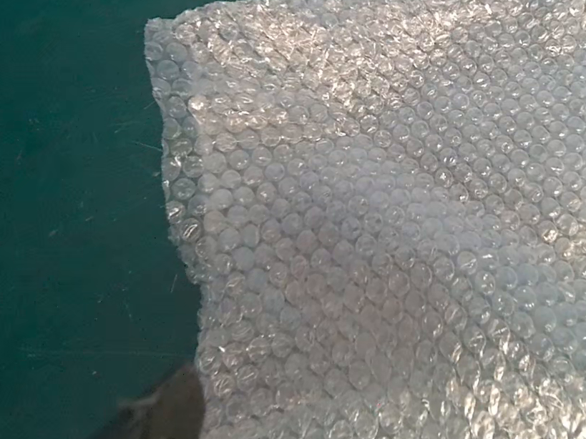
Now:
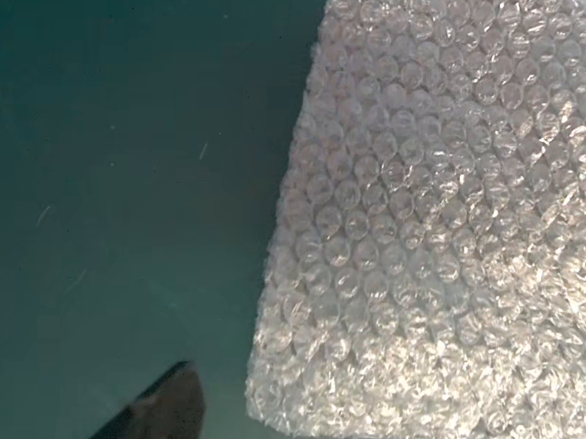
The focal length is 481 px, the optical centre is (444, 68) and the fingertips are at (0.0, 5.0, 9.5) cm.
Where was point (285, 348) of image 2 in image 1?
out of view
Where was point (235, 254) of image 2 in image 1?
out of view
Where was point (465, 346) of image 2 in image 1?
out of view
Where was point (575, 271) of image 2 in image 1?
out of view
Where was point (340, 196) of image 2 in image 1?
out of view
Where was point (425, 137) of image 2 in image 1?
out of view
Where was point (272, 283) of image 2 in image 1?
out of view
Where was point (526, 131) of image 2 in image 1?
[406, 400]
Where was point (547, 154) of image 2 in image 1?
[429, 408]
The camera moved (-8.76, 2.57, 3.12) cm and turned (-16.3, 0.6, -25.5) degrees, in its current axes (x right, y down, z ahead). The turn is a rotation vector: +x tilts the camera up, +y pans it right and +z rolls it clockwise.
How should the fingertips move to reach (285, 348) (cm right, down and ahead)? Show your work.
In image 1: out of view, so can't triangulate
Depth by eye ≈ 15.8 cm
Right of the camera ≈ -5.2 cm
Down from the camera ≈ 8.6 cm
Offset = (right, down, depth) - fingertips = (-5.2, 8.6, 15.8) - (0.0, 5.0, 9.5) = (-5.2, 3.6, 6.3) cm
Between the fingers? no
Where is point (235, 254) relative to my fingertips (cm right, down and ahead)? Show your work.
In image 1: out of view, so can't triangulate
Depth by eye ≈ 16.7 cm
Right of the camera ≈ -7.3 cm
Down from the camera ≈ 6.1 cm
Offset = (right, down, depth) - fingertips = (-7.3, 6.1, 16.7) - (0.0, 5.0, 9.5) = (-7.3, 1.1, 7.2) cm
Between the fingers? no
